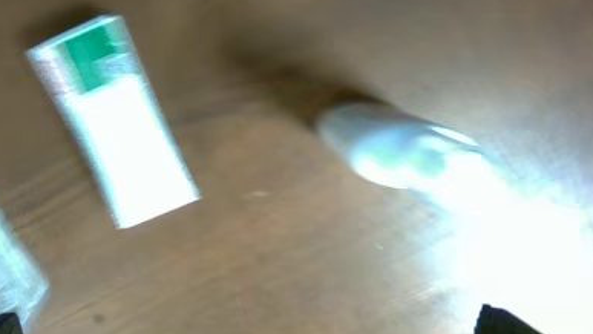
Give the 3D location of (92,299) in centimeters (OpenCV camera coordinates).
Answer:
(-14.6, 9.5, 34.1)

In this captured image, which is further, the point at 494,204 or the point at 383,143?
the point at 494,204

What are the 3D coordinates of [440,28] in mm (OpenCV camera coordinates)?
(91, -89, 332)

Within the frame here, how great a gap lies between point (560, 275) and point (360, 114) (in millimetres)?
212

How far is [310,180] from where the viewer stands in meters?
0.34

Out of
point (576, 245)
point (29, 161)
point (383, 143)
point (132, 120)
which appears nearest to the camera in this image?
point (383, 143)

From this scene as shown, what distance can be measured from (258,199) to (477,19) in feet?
0.60

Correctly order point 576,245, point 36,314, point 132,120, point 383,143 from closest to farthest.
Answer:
1. point 383,143
2. point 132,120
3. point 36,314
4. point 576,245

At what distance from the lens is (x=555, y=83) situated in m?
0.35

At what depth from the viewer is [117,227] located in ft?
1.09

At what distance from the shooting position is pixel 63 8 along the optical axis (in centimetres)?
29.4

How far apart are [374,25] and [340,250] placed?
15.4 cm

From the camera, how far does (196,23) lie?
308 millimetres

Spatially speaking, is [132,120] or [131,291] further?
[131,291]

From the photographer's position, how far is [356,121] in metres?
0.28

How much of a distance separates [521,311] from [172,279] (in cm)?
25.8

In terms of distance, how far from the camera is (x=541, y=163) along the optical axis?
0.37m

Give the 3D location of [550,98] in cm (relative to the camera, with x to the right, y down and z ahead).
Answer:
(16.8, -4.6, 35.5)

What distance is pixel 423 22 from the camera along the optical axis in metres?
0.33

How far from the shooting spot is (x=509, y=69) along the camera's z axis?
346mm

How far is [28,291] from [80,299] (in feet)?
0.14

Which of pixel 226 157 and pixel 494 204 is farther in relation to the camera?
pixel 494 204

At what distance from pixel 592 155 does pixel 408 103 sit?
0.14m
